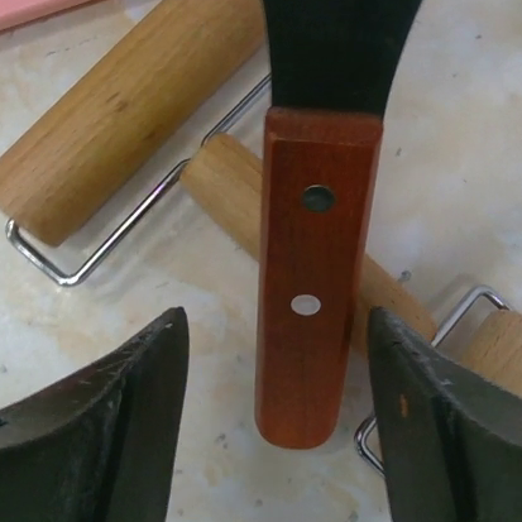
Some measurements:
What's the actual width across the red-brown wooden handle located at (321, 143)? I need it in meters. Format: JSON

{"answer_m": 0.022}

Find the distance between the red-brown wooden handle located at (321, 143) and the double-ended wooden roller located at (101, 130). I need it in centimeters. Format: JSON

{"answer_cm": 8.3}

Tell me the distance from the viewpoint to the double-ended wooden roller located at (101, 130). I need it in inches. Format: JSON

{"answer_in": 6.2}

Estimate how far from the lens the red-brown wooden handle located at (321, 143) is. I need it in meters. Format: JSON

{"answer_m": 0.101}

